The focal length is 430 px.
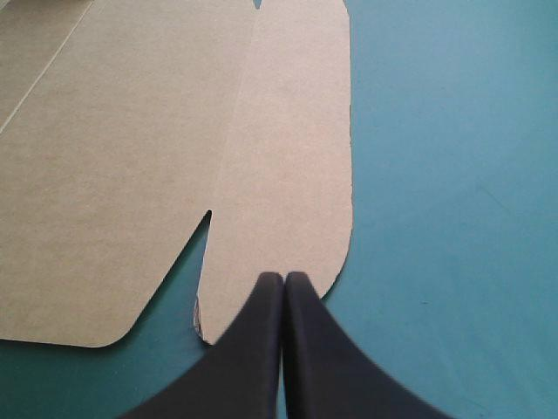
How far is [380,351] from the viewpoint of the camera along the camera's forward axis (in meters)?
0.25

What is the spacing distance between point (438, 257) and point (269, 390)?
24.5cm

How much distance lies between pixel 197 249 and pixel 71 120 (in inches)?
6.39

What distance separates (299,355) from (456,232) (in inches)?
9.86

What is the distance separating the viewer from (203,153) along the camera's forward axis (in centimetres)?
33.5

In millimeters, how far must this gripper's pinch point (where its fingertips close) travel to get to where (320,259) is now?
160

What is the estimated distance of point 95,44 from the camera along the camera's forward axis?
0.41m

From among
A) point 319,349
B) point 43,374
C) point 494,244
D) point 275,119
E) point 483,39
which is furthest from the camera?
point 483,39

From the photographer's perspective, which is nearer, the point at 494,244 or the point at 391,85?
the point at 494,244

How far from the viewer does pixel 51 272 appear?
0.27 metres

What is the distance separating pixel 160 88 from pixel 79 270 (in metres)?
0.18

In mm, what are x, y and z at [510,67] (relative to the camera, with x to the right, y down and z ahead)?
(225, -118, 421)

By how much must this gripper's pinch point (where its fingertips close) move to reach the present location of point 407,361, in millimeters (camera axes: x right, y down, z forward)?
(71, 65, 121)

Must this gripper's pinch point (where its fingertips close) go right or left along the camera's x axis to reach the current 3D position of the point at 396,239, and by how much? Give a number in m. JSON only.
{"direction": "right", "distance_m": 0.079}

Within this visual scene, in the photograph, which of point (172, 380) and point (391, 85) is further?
point (391, 85)

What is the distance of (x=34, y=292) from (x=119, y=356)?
68 mm

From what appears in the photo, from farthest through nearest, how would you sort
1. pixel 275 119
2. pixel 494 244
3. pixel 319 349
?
pixel 275 119
pixel 494 244
pixel 319 349

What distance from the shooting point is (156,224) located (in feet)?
0.95

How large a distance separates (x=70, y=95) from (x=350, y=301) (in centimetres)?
28.4

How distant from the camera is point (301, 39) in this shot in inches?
17.24

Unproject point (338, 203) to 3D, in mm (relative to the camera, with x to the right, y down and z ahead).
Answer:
(44, 10, 309)

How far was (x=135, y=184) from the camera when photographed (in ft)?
1.02

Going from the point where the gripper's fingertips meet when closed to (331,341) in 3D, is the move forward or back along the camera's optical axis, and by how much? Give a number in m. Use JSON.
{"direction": "back", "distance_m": 0.039}

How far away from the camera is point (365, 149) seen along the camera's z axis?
347 millimetres

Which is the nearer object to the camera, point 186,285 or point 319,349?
point 319,349

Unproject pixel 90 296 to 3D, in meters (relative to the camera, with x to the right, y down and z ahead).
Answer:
(-0.112, 0.064, 0.258)

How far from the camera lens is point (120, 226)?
0.947ft
